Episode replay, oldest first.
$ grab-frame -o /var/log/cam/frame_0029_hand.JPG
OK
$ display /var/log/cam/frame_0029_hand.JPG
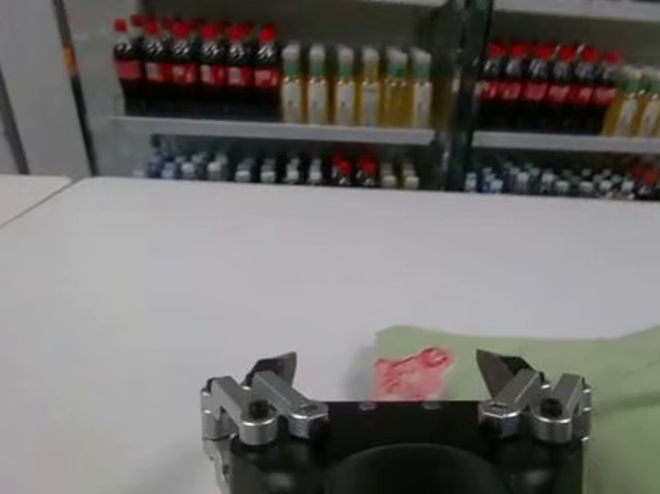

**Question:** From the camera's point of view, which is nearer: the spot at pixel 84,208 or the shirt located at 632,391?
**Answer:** the shirt located at 632,391

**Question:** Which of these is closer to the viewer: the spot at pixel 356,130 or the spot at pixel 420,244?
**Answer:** the spot at pixel 420,244

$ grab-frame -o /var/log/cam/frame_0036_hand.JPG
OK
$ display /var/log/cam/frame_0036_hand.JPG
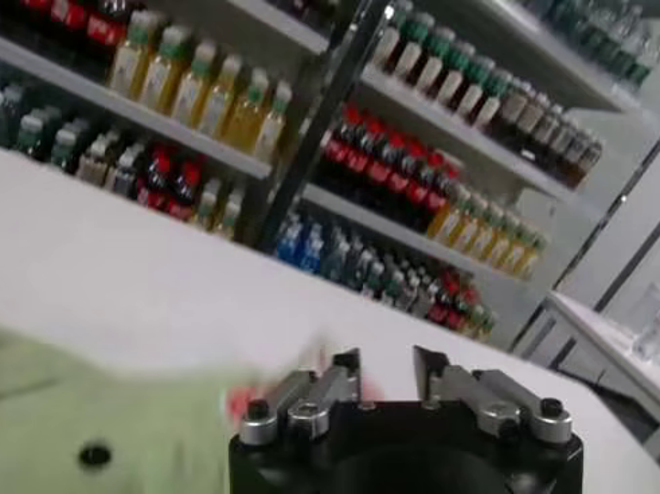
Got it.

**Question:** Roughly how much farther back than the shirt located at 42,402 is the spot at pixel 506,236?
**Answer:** 1.188 m

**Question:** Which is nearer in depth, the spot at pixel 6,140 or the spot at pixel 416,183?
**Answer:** the spot at pixel 6,140

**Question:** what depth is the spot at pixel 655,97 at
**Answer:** 1.323 m

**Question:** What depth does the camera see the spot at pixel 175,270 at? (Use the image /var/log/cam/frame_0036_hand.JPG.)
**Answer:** 0.434 m

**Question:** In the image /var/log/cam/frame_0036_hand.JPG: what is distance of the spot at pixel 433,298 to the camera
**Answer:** 1.476 m

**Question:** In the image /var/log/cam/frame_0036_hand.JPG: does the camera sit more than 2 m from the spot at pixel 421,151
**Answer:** no

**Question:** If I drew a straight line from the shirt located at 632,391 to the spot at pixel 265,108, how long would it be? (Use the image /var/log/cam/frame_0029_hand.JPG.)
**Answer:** 1.164 m

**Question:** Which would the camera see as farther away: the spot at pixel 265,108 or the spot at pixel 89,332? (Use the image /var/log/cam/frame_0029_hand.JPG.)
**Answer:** the spot at pixel 265,108

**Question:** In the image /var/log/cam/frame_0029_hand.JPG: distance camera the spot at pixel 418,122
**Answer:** 1.256 m

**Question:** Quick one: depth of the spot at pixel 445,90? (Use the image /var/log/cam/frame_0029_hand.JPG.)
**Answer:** 1.166 m

